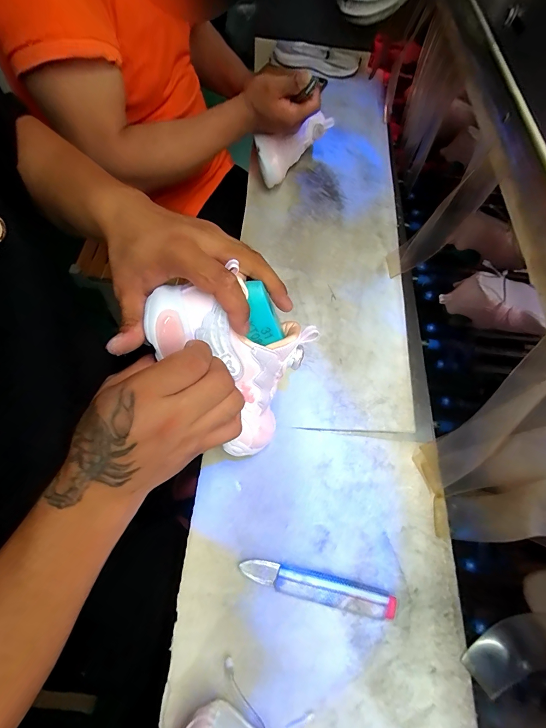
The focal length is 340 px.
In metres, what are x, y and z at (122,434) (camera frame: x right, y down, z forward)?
(-0.103, 0.048, 0.231)

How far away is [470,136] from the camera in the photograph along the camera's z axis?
740 millimetres

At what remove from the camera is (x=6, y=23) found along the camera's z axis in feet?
1.309

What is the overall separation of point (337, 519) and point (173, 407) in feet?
0.850

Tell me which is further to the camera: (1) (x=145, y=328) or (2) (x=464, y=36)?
(2) (x=464, y=36)

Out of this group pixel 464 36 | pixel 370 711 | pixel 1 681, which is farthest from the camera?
pixel 464 36

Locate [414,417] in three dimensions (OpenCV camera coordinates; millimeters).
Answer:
(191, 72, 455)

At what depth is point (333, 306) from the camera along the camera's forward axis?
0.524 metres

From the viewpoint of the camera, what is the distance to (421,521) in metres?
0.396

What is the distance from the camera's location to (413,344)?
514mm

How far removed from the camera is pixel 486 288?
0.527 meters

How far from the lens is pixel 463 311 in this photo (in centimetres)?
55.9

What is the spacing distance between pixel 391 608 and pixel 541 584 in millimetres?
200

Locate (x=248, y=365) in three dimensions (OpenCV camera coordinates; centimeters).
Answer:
(-2.2, 0.1, 30.4)

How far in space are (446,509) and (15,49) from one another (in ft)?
2.489

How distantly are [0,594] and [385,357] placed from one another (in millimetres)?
464

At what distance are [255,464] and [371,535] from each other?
0.153 metres

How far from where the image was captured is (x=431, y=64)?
63.5 centimetres

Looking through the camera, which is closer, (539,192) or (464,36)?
(539,192)

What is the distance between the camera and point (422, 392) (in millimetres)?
481

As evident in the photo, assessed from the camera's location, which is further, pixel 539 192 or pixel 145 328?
pixel 539 192

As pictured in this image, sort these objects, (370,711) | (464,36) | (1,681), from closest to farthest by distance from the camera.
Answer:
(1,681) → (370,711) → (464,36)

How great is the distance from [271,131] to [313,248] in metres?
0.191
